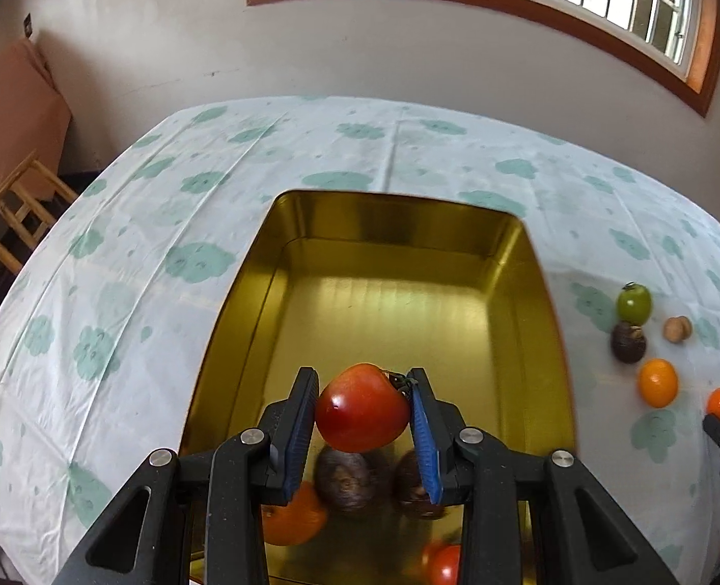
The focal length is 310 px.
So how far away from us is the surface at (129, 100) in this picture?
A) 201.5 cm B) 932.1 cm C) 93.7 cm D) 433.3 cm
C) 93.7 cm
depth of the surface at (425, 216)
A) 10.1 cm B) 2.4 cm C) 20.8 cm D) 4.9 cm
C) 20.8 cm
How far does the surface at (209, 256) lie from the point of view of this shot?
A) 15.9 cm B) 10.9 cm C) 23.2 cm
C) 23.2 cm
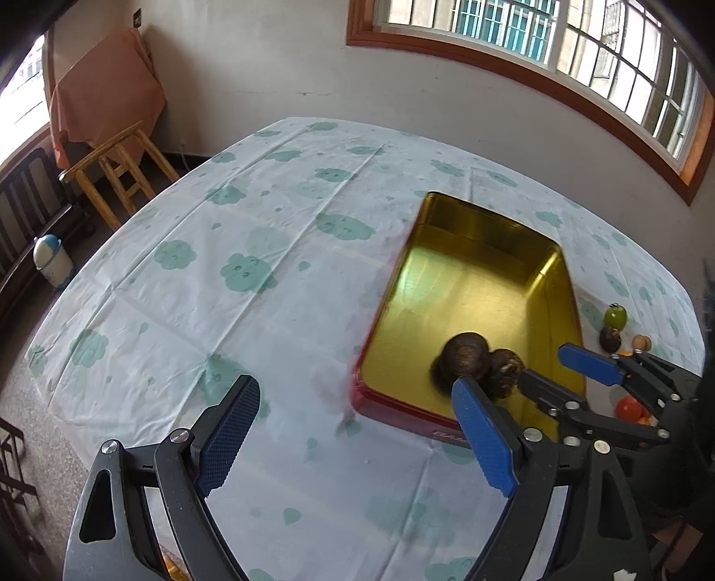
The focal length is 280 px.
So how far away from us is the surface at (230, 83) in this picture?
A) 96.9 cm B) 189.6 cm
A) 96.9 cm
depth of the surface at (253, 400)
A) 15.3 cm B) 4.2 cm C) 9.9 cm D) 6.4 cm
C) 9.9 cm
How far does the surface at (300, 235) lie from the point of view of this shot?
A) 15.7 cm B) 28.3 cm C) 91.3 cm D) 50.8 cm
B) 28.3 cm
